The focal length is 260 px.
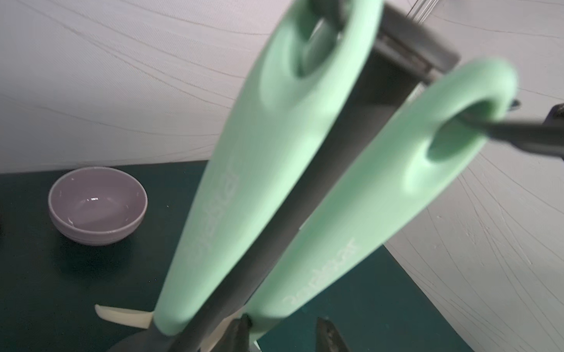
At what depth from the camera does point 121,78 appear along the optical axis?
39.9cm

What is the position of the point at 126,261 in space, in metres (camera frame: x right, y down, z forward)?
(-0.228, 0.119, 0.379)

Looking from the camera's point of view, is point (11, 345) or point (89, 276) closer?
point (11, 345)

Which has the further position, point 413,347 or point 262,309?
point 413,347

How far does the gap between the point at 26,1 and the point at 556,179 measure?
0.896 m

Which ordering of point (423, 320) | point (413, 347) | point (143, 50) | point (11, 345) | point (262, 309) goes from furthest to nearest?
point (423, 320)
point (413, 347)
point (143, 50)
point (11, 345)
point (262, 309)

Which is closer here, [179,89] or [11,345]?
[11,345]

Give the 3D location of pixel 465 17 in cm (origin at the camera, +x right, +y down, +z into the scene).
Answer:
(43.5, -35.0, 62.7)

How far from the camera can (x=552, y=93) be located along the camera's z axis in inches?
21.00

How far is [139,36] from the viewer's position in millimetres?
378

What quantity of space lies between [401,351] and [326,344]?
0.576m

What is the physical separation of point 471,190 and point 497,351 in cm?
37.7

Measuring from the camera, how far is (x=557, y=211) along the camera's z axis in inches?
21.06

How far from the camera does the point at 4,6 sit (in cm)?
27.6

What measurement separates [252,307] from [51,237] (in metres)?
0.405

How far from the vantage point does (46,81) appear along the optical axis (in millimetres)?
341

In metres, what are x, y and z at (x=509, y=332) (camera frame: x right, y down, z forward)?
(0.544, 0.352, 0.598)

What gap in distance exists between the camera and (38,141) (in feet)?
1.259

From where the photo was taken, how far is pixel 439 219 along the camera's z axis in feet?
2.260

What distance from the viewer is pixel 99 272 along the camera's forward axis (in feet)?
1.159

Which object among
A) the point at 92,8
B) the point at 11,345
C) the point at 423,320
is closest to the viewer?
the point at 11,345

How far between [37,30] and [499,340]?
101.6cm

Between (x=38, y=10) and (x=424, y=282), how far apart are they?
91.6 cm
